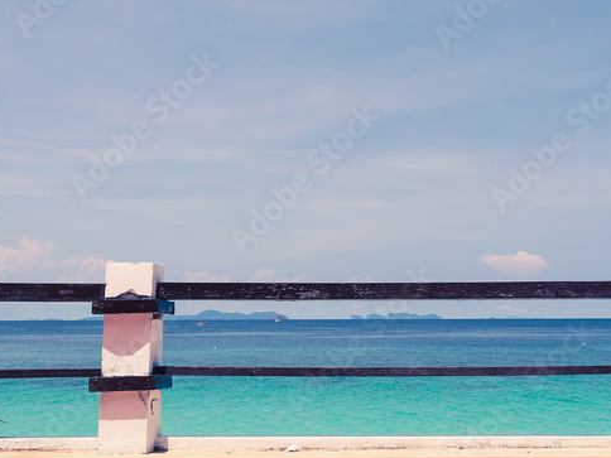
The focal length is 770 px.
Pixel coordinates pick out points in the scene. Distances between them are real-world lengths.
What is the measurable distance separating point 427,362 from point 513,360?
10142 millimetres

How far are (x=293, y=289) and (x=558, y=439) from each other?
9.44 ft

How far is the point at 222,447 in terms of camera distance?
7543 mm

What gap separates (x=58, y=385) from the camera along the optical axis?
44.1 m

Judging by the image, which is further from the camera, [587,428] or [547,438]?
[587,428]

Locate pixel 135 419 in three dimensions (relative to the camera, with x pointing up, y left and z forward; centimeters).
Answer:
(-172, 149, 743)

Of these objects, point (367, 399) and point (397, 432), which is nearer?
point (397, 432)

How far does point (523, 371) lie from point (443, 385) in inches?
1490

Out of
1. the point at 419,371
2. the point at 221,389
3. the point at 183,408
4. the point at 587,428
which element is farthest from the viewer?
the point at 221,389

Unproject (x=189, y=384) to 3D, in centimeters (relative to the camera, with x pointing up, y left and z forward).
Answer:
(-851, 614, 4465)

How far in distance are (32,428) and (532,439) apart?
2382 centimetres

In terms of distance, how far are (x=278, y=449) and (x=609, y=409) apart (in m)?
24.6

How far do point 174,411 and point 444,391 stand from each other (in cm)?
1439

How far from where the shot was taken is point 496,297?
22.6ft

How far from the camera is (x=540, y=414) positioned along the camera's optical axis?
2841 centimetres

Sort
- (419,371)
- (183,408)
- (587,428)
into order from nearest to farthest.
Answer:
(419,371)
(587,428)
(183,408)

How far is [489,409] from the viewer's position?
100 ft

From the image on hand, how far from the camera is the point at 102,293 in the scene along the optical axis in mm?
7354

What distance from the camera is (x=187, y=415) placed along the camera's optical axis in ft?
98.3

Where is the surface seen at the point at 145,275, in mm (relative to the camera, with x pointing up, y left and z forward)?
(-416, 1410, 7330)

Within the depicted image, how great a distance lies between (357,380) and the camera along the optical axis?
45.2 metres

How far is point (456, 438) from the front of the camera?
754 centimetres

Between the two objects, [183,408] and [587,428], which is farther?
[183,408]
